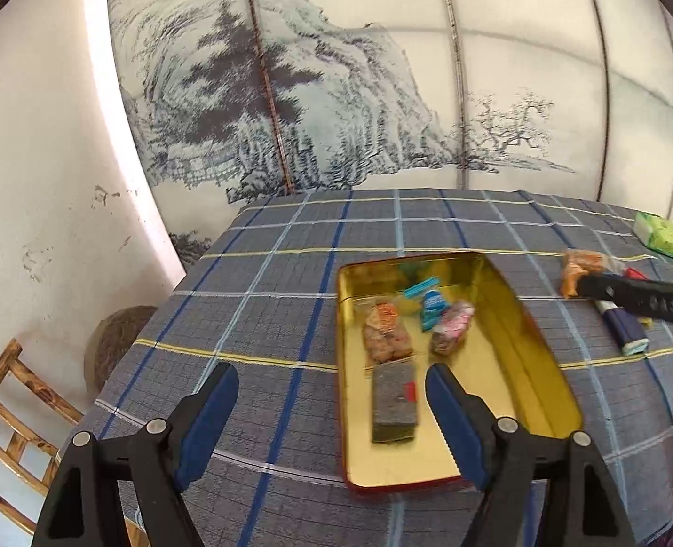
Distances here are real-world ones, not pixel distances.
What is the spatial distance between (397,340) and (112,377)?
360mm

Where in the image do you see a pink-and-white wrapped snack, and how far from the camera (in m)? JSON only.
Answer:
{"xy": [452, 325], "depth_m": 0.249}

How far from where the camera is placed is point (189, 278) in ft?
1.47

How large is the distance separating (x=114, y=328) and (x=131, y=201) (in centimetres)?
45.0

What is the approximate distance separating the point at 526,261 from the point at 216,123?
0.80m

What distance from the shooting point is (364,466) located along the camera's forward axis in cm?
18.4

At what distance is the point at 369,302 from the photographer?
31.2cm

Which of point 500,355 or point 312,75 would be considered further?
point 312,75

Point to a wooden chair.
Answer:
[1,432]

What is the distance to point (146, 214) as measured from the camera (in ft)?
2.90

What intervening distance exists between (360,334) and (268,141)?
633 mm

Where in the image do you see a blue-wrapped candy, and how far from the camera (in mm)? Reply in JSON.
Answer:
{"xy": [431, 301], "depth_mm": 290}

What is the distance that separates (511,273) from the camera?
347 mm

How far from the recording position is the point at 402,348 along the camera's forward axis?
0.841 feet

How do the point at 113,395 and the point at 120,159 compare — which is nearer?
the point at 113,395

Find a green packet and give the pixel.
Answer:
[659, 233]

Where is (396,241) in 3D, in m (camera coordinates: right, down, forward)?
(0.095, -0.051, 0.450)

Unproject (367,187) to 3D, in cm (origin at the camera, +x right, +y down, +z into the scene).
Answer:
(8.6, -24.1, 78.4)

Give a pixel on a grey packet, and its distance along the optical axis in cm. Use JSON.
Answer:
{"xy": [393, 403], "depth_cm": 19.8}

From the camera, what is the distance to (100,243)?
0.70 metres

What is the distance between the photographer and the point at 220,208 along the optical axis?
2.773 ft

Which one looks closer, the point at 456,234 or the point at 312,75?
the point at 456,234
